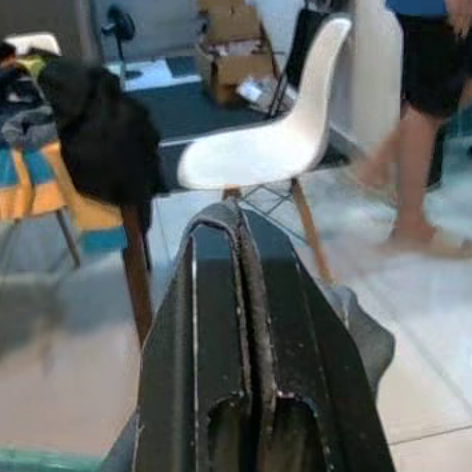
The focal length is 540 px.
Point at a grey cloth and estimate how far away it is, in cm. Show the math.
Pixel: (31, 128)
Opposite edges: (4, 137), (54, 124)
Size in the image = sqrt((54 - 4)^2 + (137 - 124)^2) = 52 px
Real size: about 8.8 cm
Distance from the camera = focal length * real size / size in the image = 540 * 8.8 / 52 = 91.4 cm
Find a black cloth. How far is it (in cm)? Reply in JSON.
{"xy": [108, 135], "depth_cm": 94.6}
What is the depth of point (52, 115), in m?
0.966
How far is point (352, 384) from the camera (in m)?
0.070
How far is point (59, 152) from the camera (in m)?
0.939
